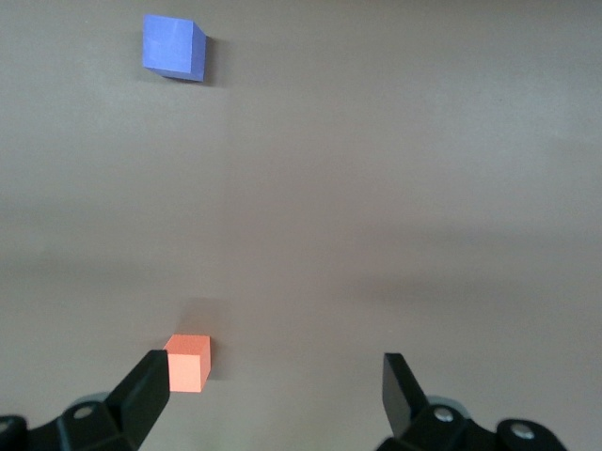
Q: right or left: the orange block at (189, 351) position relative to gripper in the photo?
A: left
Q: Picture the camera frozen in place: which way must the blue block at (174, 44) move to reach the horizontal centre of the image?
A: right
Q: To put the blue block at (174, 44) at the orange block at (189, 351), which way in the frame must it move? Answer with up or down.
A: down
